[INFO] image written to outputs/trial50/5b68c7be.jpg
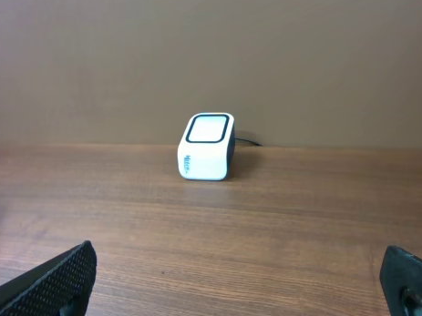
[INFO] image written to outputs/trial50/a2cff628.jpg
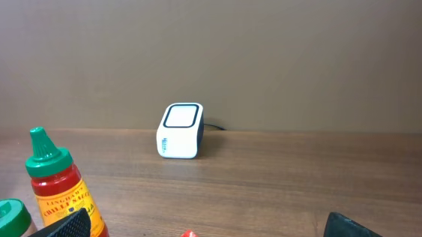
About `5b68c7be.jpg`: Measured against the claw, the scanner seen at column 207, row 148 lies left.
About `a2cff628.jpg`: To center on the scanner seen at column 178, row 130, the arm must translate left.
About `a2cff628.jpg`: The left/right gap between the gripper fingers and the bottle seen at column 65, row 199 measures 14.5 cm left.
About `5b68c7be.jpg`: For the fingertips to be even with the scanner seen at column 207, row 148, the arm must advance 39.6 cm.
